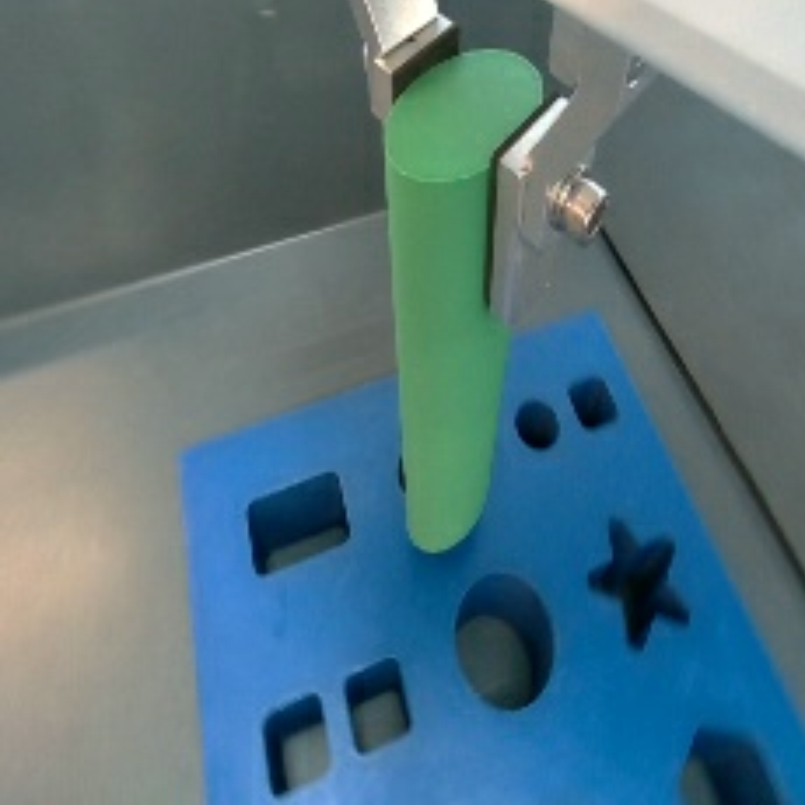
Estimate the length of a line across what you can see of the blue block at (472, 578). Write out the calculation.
Actual span ≈ 23.2 cm
Endpoints: (194, 601), (714, 559)
Span in the image = √((714 - 194)² + (601 - 559)²) = 522 px
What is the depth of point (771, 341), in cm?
32.3
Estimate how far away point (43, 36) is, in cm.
28.6
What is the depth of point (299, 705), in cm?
22.1
